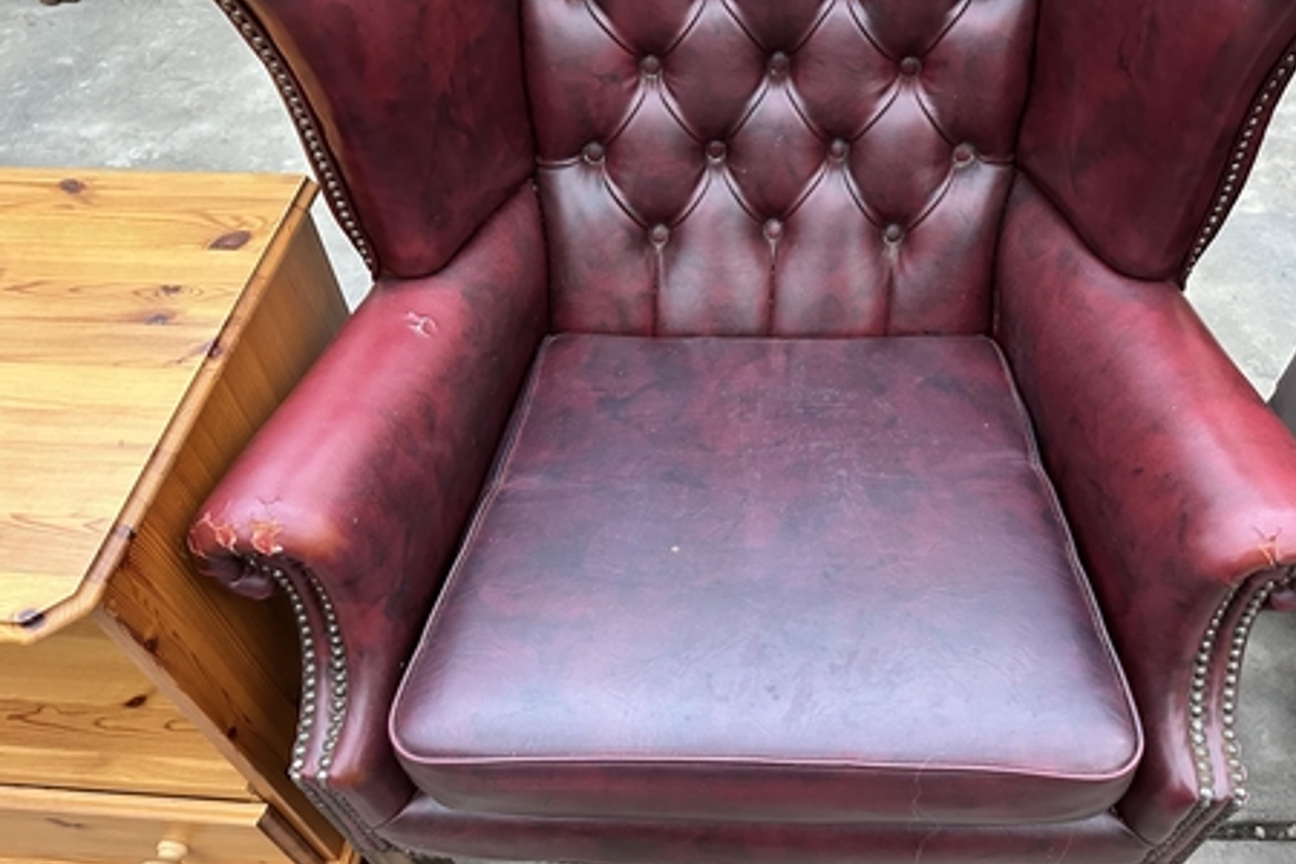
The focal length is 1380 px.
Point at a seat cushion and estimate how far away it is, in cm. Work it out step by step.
Pixel: (767, 600)
Endpoints: (444, 594), (1090, 600)
Size in the image = sqrt((1090 - 444)^2 + (600 - 594)^2) = 646 px
Physical size: about 48.1 cm
Depth = focal length * physical size / size in the image = 1380 * 48.1 / 646 = 102.8 cm
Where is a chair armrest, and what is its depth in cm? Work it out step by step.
Pixel: (1164, 488)
Endpoints: (1032, 188), (1239, 799)
Size in the image = sqrt((1239 - 1032)^2 + (799 - 188)^2) = 645 px
Physical size: about 46.2 cm
Depth = focal length * physical size / size in the image = 1380 * 46.2 / 645 = 98.8 cm
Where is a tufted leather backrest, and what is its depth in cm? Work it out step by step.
Pixel: (776, 136)
Endpoints: (540, 148), (1018, 125)
Size in the image = sqrt((1018 - 540)^2 + (148 - 125)^2) = 479 px
Physical size: about 42.0 cm
Depth = focal length * physical size / size in the image = 1380 * 42.0 / 479 = 121.0 cm
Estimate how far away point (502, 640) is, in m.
1.02
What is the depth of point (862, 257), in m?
1.26
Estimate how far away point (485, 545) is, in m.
1.09
